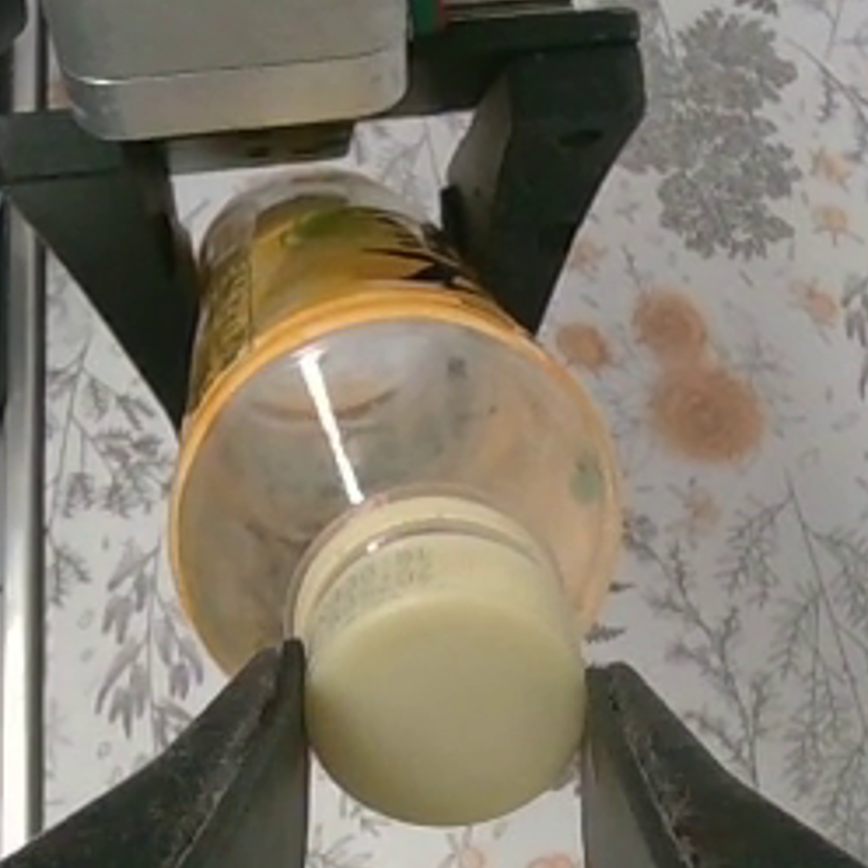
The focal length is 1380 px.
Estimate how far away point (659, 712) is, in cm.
12.6
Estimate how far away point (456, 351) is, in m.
0.176
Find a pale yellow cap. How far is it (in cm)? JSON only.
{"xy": [439, 677], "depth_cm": 14.0}
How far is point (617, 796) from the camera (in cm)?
10.9
